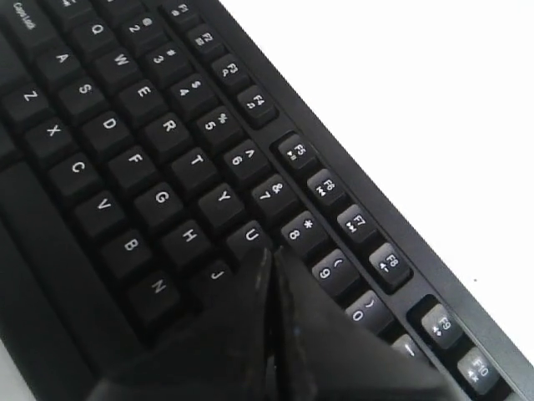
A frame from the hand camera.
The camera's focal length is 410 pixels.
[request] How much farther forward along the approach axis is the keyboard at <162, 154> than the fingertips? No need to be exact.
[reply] 6 centimeters forward.
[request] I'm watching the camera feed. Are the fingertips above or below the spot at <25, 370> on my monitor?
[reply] Above.
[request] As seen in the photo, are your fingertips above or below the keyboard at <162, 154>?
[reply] Below.
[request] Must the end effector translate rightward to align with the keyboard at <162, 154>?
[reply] no
